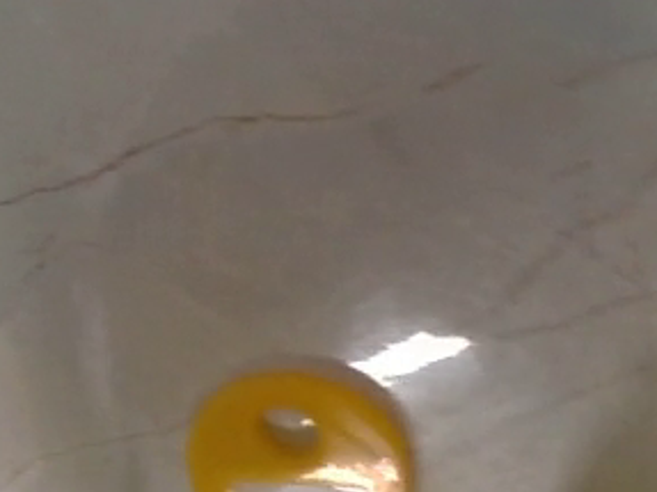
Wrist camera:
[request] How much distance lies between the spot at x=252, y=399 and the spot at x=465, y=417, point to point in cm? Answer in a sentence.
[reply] The 3D distance between the spot at x=252, y=399 and the spot at x=465, y=417 comes to 2.0 cm.
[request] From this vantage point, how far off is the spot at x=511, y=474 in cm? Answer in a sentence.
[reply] The camera depth at the spot at x=511, y=474 is 8.4 cm.
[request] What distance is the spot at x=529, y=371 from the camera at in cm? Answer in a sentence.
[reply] The estimated depth of the spot at x=529, y=371 from the camera is 7.8 cm.
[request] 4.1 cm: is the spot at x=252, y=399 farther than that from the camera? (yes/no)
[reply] Yes
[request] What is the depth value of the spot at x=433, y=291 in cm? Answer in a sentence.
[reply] In camera coordinates, the spot at x=433, y=291 has a depth of 7.6 cm.
